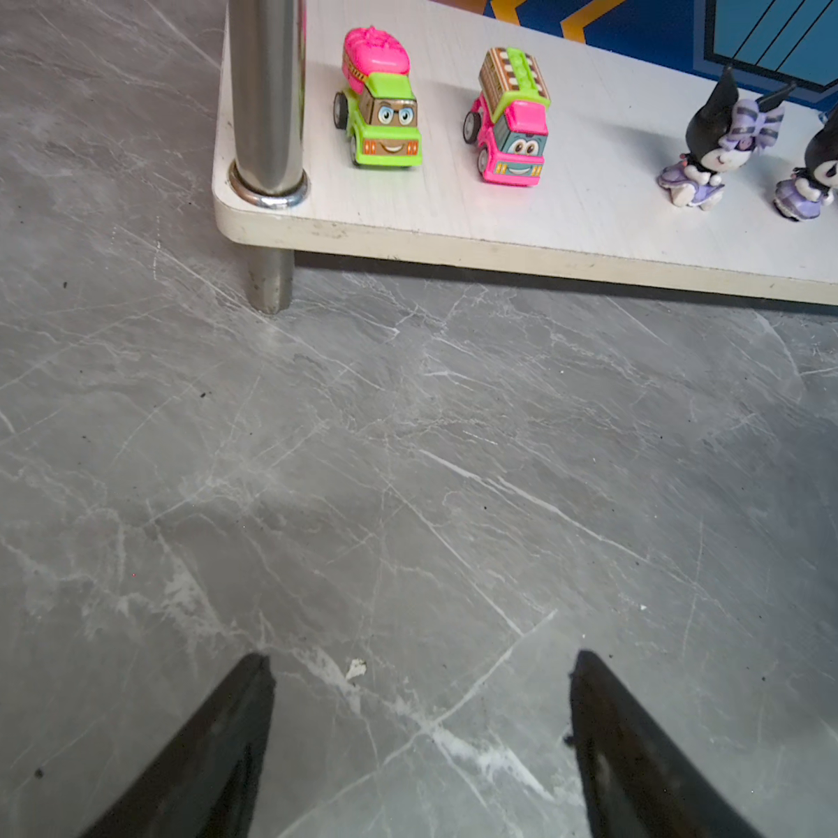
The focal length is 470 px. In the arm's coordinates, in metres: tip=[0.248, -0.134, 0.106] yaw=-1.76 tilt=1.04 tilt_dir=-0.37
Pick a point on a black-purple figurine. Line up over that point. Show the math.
Black-purple figurine: at (734, 126)
Spot straight below the gripper: (348, 693)
Error right in the picture: about 0.152 m
Error up in the picture: about 0.226 m
Picture right, in the arm's axes = (cos(yaw), sin(yaw)) = (cos(-1.76), sin(-1.76)) = (-0.188, -0.982)
Picture up, in the arm's axes = (-sin(yaw), cos(yaw)) = (0.982, -0.188)
Move = error right * picture right + error up * picture up = 0.152 * (-0.188, -0.982) + 0.226 * (0.982, -0.188) = (0.193, -0.192) m
Goal = tip + move = (0.248, -0.134) + (0.193, -0.192) = (0.441, -0.326) m
Distance to move = sqrt(0.193^2 + (-0.192)^2) = 0.272 m
Already lined up (within 0.02 m)? 0.272 >= 0.02, so no
